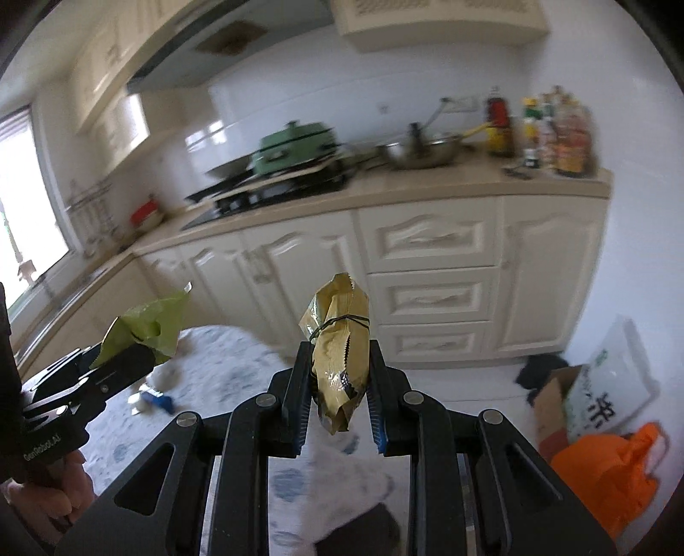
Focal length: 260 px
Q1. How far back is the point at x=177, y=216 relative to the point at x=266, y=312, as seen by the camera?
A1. 39.5 cm.

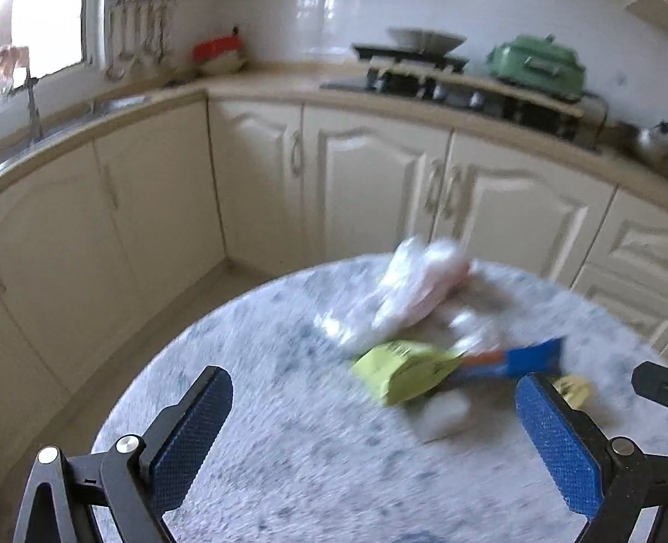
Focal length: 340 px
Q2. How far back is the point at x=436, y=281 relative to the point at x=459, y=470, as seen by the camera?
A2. 15.2 cm.

